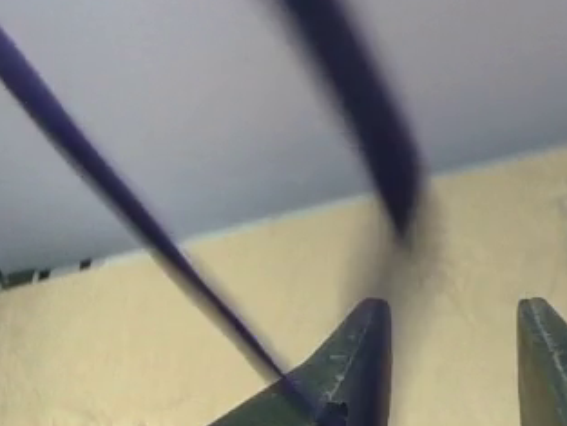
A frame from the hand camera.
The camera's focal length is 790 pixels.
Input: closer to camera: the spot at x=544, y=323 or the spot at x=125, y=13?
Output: The spot at x=544, y=323
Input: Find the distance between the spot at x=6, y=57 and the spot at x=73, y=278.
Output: 14.6 centimetres
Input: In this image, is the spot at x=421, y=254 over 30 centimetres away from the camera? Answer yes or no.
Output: Yes
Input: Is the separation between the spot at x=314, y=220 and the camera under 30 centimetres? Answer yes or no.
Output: No
